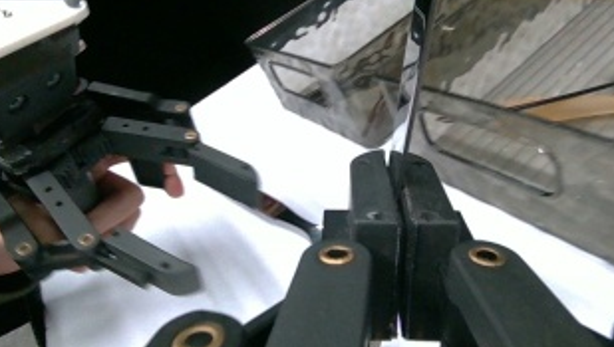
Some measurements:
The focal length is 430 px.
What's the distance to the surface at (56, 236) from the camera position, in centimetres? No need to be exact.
21 centimetres.
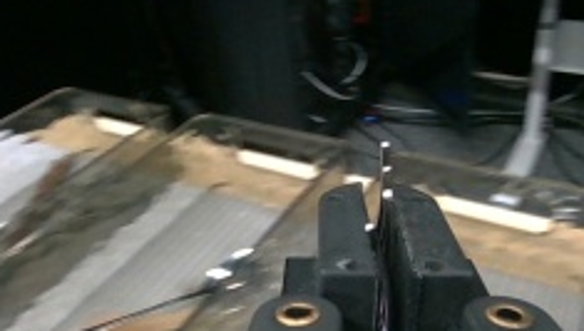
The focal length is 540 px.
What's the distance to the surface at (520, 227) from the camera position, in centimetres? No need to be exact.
37 centimetres.
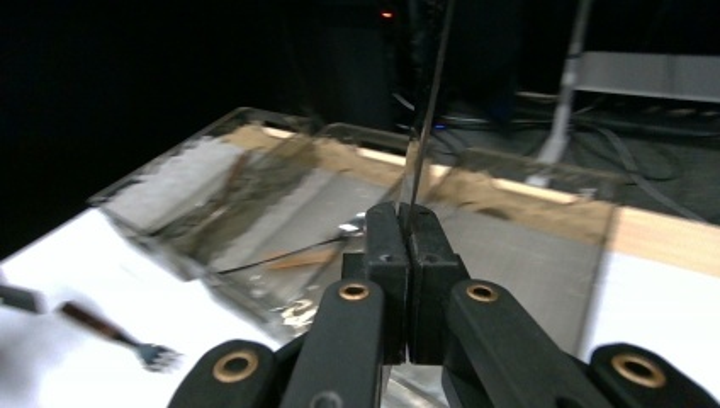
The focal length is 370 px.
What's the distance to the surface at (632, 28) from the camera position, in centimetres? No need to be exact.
137 centimetres.
